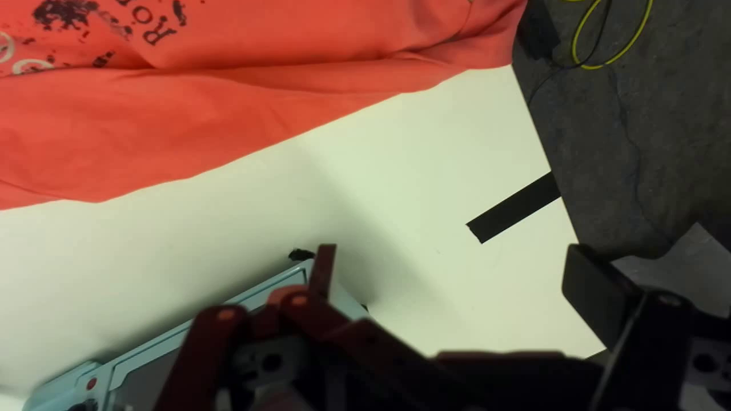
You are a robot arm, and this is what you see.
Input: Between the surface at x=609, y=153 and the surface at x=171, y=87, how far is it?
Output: Around 156.7 cm
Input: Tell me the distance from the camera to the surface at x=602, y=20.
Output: Around 118.0 cm
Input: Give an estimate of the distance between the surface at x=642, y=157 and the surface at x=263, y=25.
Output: Around 166.2 cm
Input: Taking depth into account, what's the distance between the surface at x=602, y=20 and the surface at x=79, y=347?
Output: Around 139.6 cm
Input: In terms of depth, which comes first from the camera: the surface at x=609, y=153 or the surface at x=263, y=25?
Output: The surface at x=263, y=25
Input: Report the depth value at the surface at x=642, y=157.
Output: Around 154.8 cm
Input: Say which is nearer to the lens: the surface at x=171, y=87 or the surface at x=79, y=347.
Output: The surface at x=171, y=87
